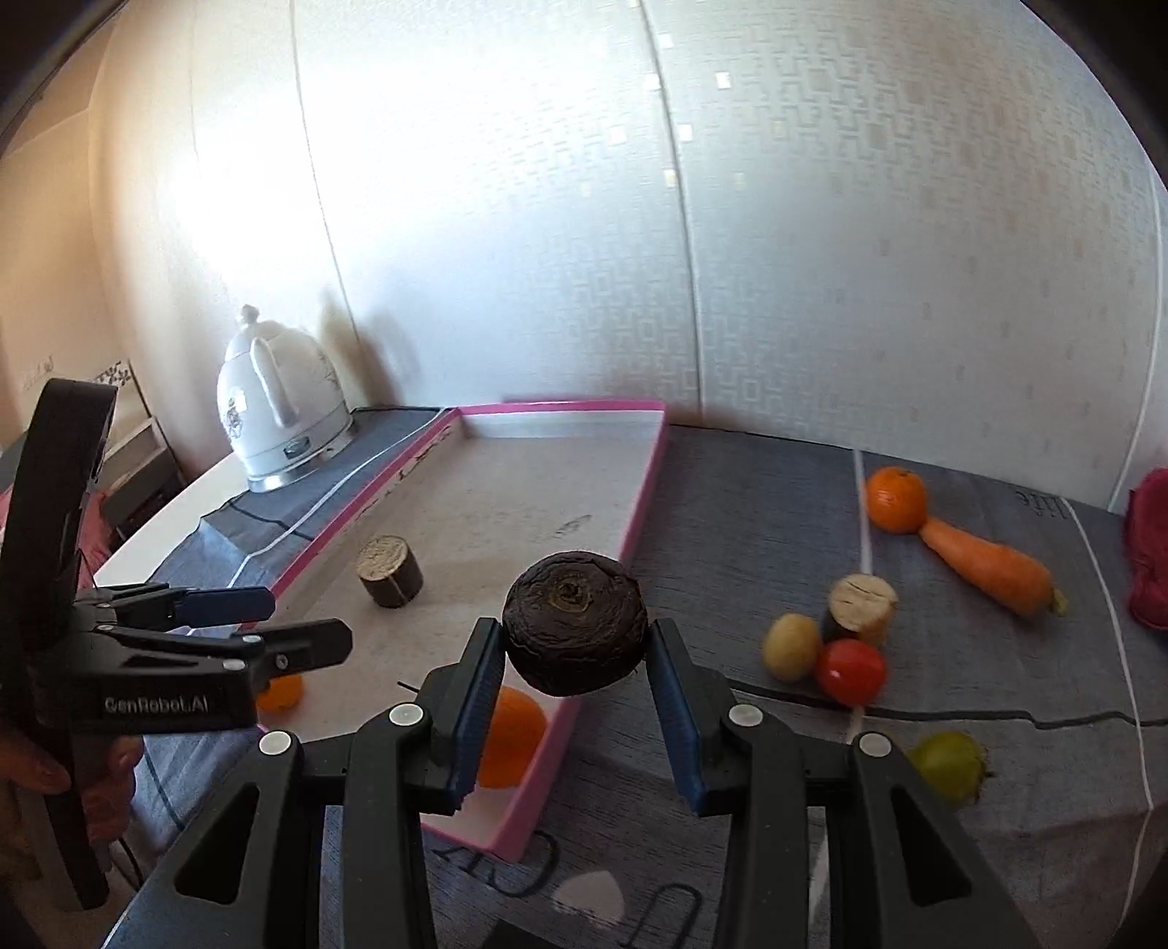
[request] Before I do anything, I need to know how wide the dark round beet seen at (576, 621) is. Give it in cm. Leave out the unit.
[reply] 3.8
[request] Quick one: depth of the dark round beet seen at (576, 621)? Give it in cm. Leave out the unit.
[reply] 11.1
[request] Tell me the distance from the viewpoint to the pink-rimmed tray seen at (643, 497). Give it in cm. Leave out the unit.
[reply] 24.3
